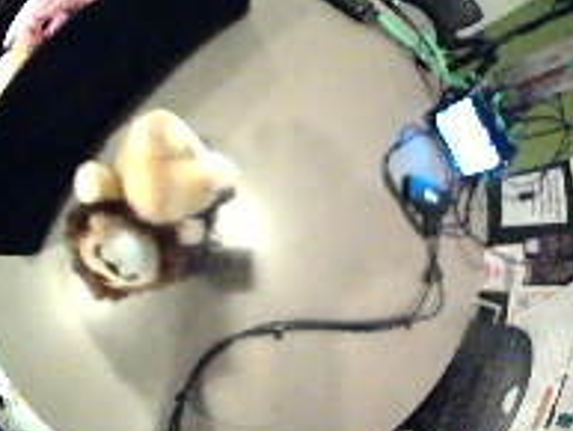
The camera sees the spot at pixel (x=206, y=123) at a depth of 8 in.
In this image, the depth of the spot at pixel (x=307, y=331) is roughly 9 in.
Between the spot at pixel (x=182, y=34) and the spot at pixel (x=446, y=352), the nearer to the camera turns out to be the spot at pixel (x=182, y=34).
